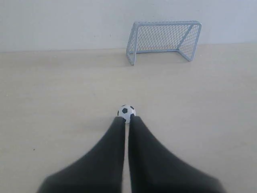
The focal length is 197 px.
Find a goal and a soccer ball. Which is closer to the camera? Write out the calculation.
Goal: at (165, 37), depth ~ 66.1 cm
Soccer ball: at (126, 113), depth ~ 36.6 cm
Compare the depths: 36.6 < 66.1
Closer to the camera: soccer ball
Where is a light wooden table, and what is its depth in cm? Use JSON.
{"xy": [48, 100], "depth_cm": 42.6}
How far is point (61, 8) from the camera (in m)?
0.56
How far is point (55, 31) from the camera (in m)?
0.60
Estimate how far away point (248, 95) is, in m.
0.48
